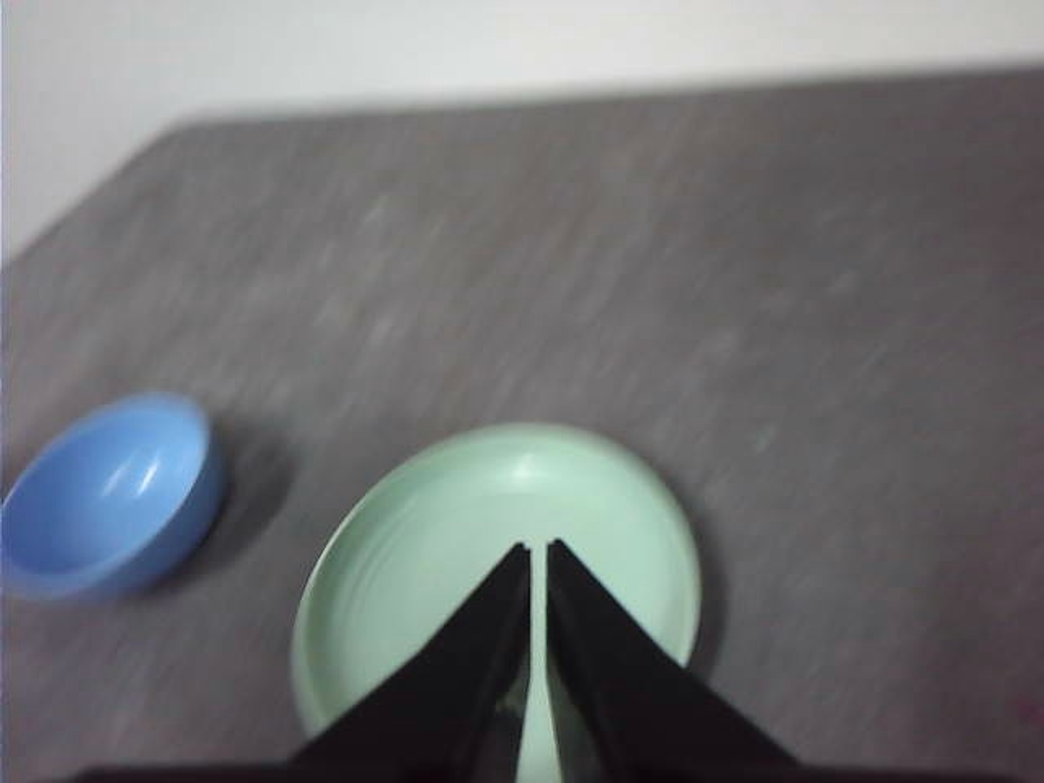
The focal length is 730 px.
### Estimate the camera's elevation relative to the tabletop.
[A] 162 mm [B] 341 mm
[B] 341 mm

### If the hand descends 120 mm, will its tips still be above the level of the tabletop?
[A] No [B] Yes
[B] Yes

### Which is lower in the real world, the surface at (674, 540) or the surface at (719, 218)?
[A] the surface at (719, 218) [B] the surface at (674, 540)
[A] the surface at (719, 218)

